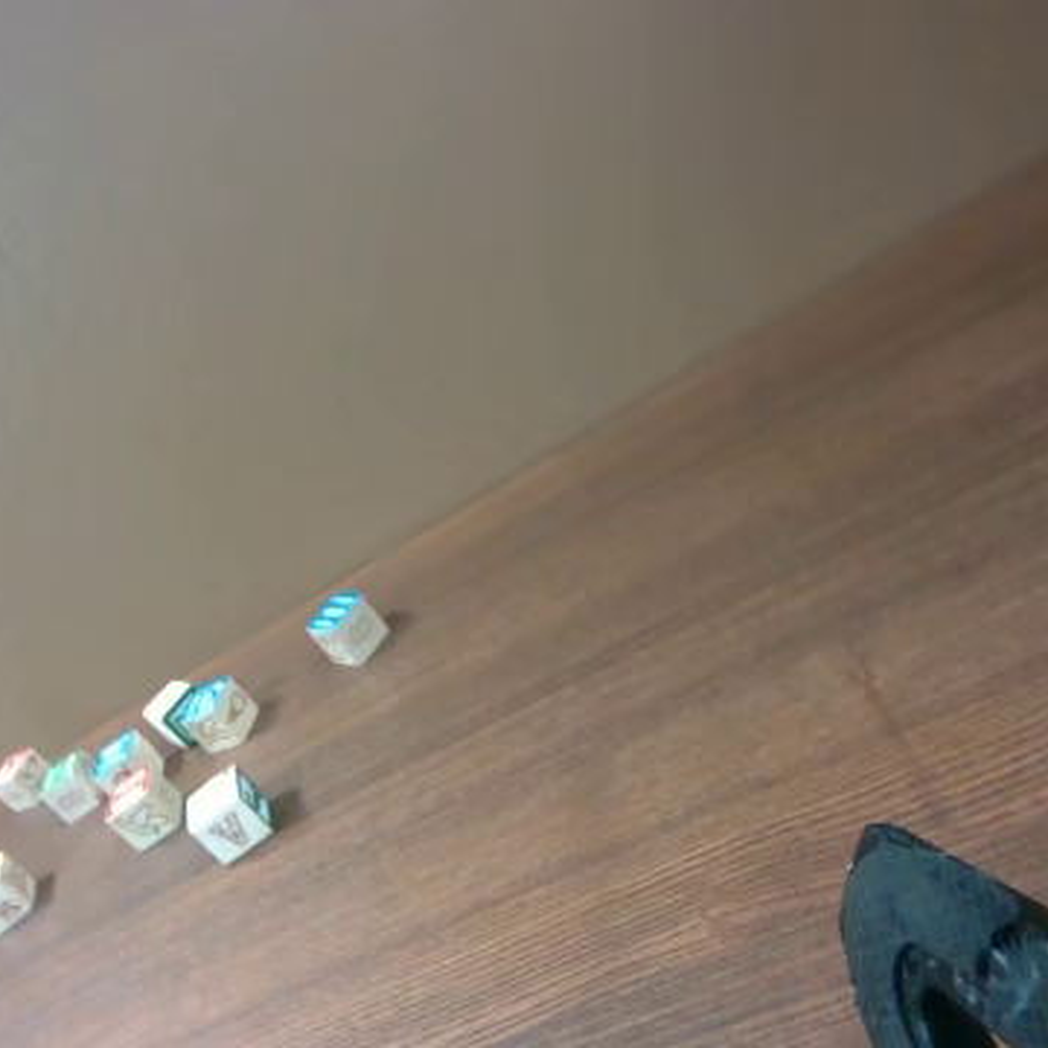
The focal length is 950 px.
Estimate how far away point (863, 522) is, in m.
0.381
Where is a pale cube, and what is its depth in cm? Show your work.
Location: (228, 810)
Edges: (200, 786), (258, 843)
Apparent size = √((258 − 200)² + (843 − 786)²) = 81 px
Real size ≈ 4.0 cm
Distance = focal length × real size / apparent size = 950 × 4.0 / 81 = 46.9 cm
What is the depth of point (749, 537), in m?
0.420
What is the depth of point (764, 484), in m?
0.444
